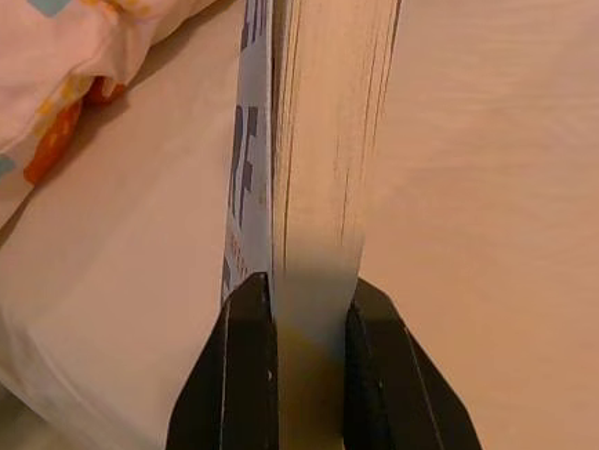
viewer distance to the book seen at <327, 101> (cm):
8.7
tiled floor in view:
no
